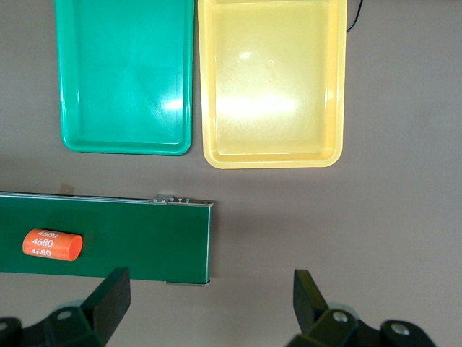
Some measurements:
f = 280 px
Q1. Relative to the camera, where is the orange cylinder? Axes are x right, y down, z forward; units are mm.
A1. [-333, 124, 496]

